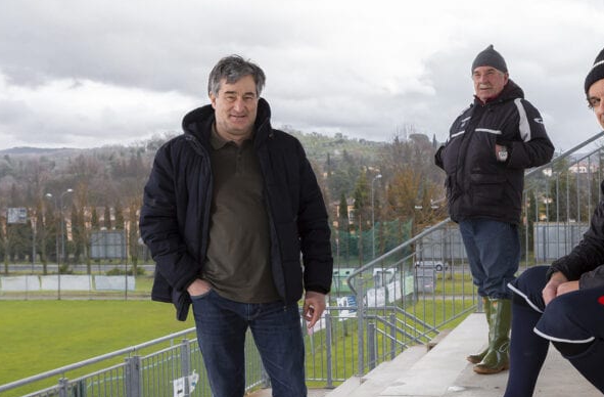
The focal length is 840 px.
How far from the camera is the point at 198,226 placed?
2.90 metres

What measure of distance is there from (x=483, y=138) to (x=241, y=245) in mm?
1826

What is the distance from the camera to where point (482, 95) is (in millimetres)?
4296

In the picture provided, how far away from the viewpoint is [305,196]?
3.04 meters

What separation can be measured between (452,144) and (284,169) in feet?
5.50

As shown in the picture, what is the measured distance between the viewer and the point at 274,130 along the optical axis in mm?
3004

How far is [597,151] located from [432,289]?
103 inches

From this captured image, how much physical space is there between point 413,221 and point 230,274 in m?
69.2

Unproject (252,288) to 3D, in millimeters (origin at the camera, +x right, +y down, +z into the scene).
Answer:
(-165, 304, 2860)

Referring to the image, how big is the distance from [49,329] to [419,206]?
30362mm

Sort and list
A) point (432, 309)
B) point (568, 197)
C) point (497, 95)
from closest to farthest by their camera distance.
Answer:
point (497, 95), point (568, 197), point (432, 309)

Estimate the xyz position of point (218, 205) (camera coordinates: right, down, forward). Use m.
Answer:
(-0.29, 0.02, 2.92)

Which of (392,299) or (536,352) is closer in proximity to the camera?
(536,352)

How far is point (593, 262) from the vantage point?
2.80m

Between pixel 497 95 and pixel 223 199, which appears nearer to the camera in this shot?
pixel 223 199

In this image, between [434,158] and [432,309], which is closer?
[434,158]

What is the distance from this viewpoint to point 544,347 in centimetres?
265

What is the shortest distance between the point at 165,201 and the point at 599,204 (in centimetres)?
152

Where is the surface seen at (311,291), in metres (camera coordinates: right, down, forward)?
(0.03, 0.34, 3.07)

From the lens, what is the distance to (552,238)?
7218 mm

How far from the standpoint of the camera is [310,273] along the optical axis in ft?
10.1

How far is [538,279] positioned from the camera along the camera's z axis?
2.73m

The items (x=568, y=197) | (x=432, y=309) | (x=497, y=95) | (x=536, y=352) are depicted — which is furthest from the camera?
(x=432, y=309)
